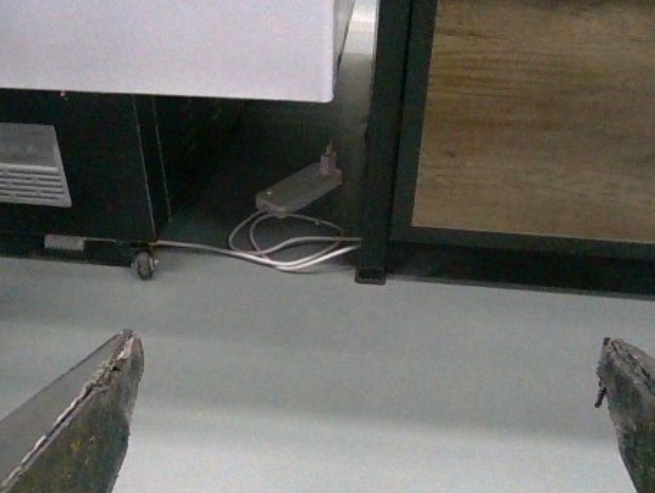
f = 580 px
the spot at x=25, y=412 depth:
2.9 inches.
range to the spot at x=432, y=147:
36.0 inches.
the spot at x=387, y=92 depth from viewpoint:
33.5 inches.
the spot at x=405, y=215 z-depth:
37.8 inches.
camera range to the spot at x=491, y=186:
37.0 inches.
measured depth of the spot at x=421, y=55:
32.1 inches.
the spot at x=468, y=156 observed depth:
36.4 inches.
